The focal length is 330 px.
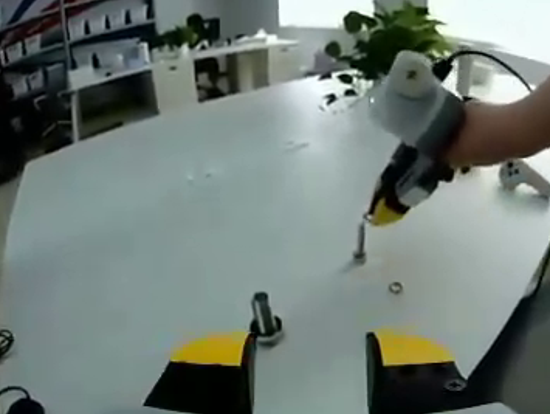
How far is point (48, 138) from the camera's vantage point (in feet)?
12.45

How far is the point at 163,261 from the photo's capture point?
0.47 m

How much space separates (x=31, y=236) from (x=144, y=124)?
622 mm

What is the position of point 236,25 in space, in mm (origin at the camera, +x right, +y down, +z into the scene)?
(-728, -3104, 5050)

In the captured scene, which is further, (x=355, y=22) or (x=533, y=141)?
(x=355, y=22)

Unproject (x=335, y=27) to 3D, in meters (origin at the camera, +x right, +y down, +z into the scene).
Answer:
(0.655, -2.037, 3.296)

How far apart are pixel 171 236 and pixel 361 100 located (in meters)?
0.84

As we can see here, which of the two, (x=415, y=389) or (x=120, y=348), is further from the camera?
(x=120, y=348)

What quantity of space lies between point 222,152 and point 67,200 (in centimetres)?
39.5

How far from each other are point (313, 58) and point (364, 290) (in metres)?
3.65

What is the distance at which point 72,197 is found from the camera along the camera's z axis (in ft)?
2.17

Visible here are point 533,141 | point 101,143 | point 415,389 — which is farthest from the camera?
point 101,143

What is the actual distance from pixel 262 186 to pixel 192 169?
7.51 inches

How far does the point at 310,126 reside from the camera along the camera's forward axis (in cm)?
88.7

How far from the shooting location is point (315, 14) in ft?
11.45

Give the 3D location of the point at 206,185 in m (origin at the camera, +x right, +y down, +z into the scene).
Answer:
(-0.136, -0.042, 0.647)

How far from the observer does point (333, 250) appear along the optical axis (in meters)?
0.45

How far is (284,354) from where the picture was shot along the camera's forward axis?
0.32m

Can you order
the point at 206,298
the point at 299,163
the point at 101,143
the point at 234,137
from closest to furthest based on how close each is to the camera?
the point at 206,298, the point at 299,163, the point at 234,137, the point at 101,143

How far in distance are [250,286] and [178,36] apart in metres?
3.42

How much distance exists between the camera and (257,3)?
435.1 cm

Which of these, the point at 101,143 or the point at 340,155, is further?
the point at 101,143

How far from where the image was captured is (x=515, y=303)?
0.32 metres
